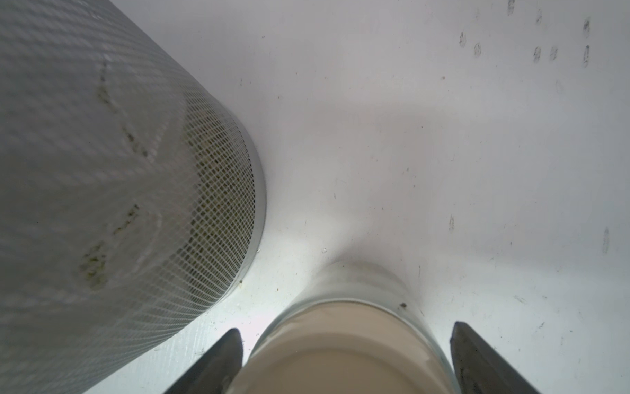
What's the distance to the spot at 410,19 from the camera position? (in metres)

About 0.189 metres.

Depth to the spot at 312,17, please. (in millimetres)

It's about 206 millimetres away.

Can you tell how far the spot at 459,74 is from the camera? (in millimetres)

It's about 177 millimetres away.

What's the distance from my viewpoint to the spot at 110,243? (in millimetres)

83 millimetres.

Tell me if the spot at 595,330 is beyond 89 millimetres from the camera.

Yes

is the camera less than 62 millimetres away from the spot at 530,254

No

